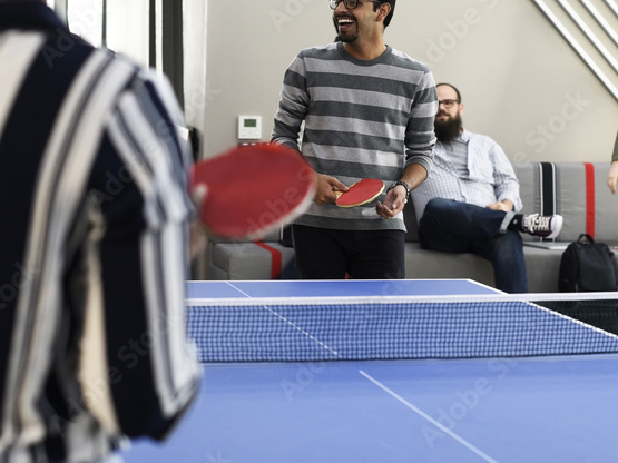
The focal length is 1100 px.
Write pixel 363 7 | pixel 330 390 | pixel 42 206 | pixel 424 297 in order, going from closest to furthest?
pixel 42 206, pixel 330 390, pixel 424 297, pixel 363 7

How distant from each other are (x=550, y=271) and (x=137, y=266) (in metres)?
5.74

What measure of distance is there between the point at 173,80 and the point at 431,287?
11.2ft

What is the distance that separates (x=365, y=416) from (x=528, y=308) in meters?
1.40

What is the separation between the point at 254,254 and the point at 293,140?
7.20 feet

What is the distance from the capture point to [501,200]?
6.60 metres

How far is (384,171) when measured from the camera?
3.93 metres

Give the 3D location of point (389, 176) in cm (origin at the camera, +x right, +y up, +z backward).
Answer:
(29, 20, -395)

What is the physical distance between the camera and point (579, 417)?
2.34 metres

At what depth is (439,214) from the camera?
634cm

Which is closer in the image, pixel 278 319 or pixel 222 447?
pixel 222 447

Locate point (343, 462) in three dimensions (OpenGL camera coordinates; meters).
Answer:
(0.06, -0.42, -2.04)

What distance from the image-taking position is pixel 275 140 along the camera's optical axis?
4013mm

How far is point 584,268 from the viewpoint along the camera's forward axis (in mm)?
6145

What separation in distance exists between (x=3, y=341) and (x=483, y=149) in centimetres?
598

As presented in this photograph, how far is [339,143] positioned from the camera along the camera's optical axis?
394 cm

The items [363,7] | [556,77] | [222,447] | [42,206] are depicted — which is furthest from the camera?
[556,77]

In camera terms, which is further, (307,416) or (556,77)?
(556,77)

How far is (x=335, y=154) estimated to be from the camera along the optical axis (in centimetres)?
394

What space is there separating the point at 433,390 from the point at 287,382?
0.36 metres

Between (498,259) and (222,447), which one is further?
(498,259)

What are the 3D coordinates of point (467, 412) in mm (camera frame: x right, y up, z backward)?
(343, -393, -2389)

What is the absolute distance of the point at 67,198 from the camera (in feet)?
3.08
